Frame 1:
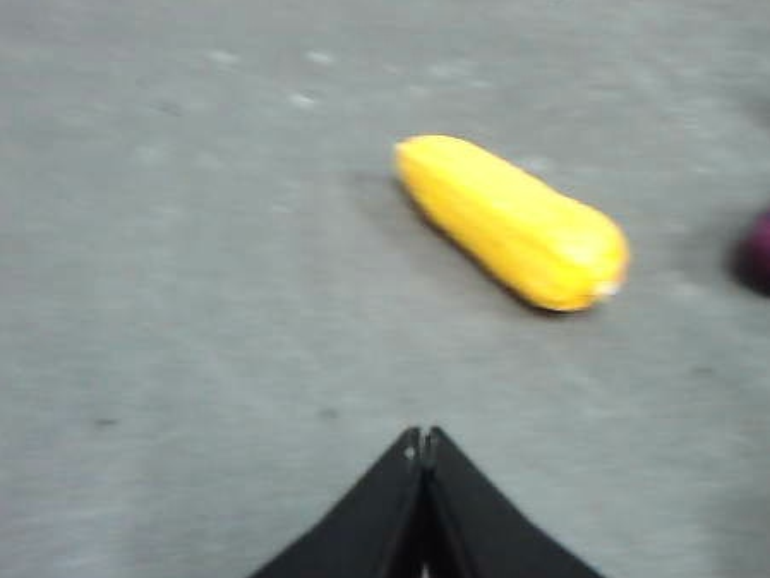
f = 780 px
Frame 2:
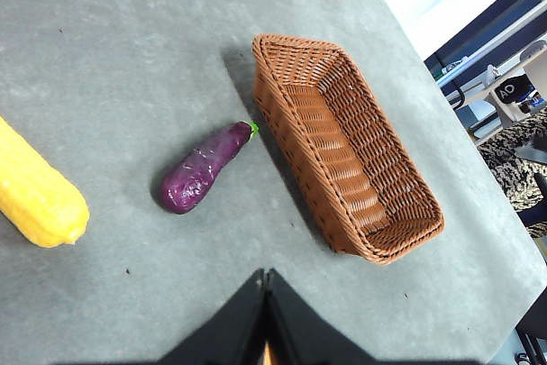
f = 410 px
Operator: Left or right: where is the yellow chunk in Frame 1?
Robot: right
